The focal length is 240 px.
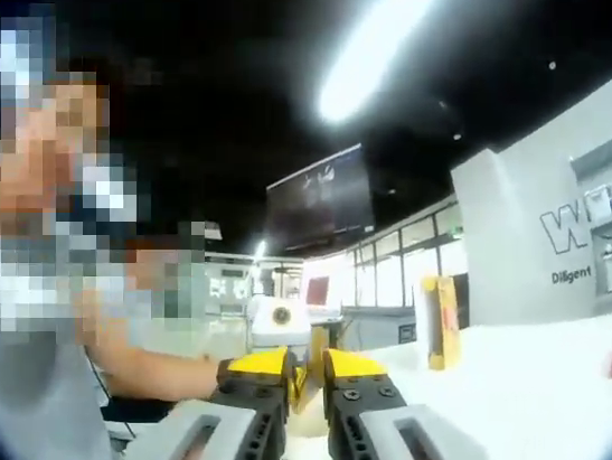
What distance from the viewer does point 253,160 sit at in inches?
110.43

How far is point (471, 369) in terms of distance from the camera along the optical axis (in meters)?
0.38

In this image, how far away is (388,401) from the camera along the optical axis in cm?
5.8

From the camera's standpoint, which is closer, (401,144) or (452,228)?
(401,144)

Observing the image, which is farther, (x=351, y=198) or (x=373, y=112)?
(x=373, y=112)

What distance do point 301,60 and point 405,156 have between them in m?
1.78

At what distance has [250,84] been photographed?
72.49 inches

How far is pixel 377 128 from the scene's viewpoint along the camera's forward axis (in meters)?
2.36

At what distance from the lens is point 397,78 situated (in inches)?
69.52

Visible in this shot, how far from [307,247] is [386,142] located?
6.984 ft

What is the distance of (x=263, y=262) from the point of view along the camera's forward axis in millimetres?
5075

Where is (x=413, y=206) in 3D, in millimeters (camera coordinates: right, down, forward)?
(1837, -414, 3737)

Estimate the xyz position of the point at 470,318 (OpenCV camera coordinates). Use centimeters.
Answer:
(213.5, 112.9, 235.4)

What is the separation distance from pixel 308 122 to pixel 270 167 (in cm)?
85.1

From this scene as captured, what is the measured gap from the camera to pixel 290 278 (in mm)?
4885

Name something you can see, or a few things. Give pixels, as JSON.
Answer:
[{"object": "worktop", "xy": [529, 396]}]

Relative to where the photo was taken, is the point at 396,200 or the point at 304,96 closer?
the point at 304,96

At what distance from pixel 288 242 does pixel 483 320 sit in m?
2.74
